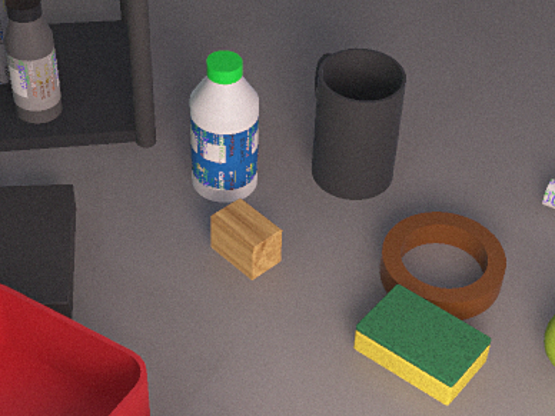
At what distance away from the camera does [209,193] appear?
1060 millimetres

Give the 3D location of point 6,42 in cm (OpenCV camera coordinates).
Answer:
(-23.7, -14.5, 105.6)

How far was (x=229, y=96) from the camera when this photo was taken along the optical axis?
39.11 inches

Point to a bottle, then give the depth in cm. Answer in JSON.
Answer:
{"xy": [223, 130], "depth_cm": 100.4}

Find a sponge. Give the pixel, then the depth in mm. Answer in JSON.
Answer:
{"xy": [422, 343], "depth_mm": 912}

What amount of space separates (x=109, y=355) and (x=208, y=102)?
24.8cm

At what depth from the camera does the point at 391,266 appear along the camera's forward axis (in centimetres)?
98.0

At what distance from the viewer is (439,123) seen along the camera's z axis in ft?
3.788

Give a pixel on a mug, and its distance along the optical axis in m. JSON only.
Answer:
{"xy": [356, 126], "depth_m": 1.010}

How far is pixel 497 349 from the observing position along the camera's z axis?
949 mm

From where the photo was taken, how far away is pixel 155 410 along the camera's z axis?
2.941 feet

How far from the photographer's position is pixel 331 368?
0.930 m

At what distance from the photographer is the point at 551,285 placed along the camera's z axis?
1.003m

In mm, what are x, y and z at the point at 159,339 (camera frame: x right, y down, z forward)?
(-95, 106, 947)
